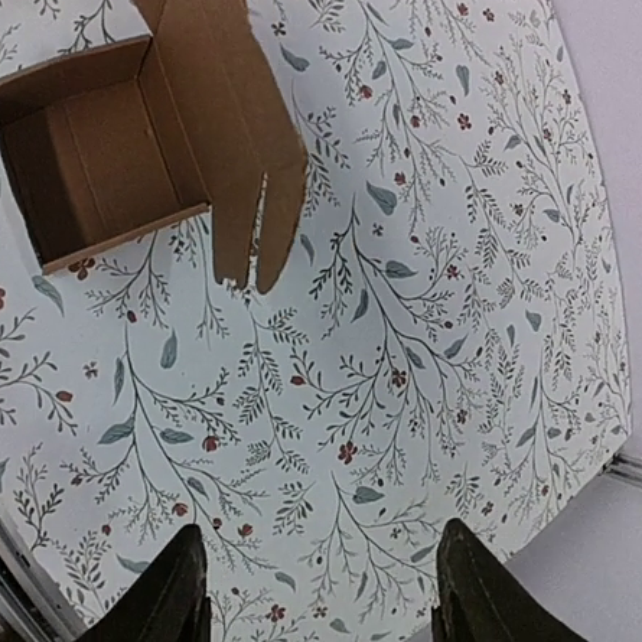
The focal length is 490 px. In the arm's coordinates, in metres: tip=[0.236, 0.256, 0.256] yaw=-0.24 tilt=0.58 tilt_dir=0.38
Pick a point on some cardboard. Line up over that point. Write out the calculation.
Cardboard: pixel (134, 133)
Spot straight below the gripper: (140, 342)
Offset right in the picture ~ 0.001 m
Offset up in the picture ~ 0.139 m
Picture right, in the arm's axes = (cos(yaw), sin(yaw)) = (cos(-0.24), sin(-0.24)) = (0.971, -0.238)
Picture up, in the arm's axes = (-sin(yaw), cos(yaw)) = (0.238, 0.971)
Move = offset right * picture right + offset up * picture up = 0.001 * (0.971, -0.238) + 0.139 * (0.238, 0.971) = (0.034, 0.135) m
New position = tip + move = (0.236, 0.256) + (0.034, 0.135) = (0.270, 0.391) m
Length of the move = sqrt(0.034**2 + 0.135**2) = 0.139 m
Lined up already (within 0.02 m)? 0.139 >= 0.02, so no
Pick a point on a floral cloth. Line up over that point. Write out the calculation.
Floral cloth: pixel (426, 374)
Spot straight below the gripper: (140, 342)
Offset right in the picture ~ 0.237 m
Offset up in the picture ~ -0.054 m
Picture right, in the arm's axes = (cos(yaw), sin(yaw)) = (cos(-0.24), sin(-0.24)) = (0.971, -0.238)
Picture up, in the arm's axes = (-sin(yaw), cos(yaw)) = (0.238, 0.971)
Move = offset right * picture right + offset up * picture up = 0.237 * (0.971, -0.238) + (-0.054) * (0.238, 0.971) = (0.217, -0.109) m
New position = tip + move = (0.236, 0.256) + (0.217, -0.109) = (0.453, 0.147) m
Length of the move = sqrt(0.217**2 + (-0.109)**2) = 0.243 m
Lined up already (within 0.02 m)? 0.243 >= 0.02, so no
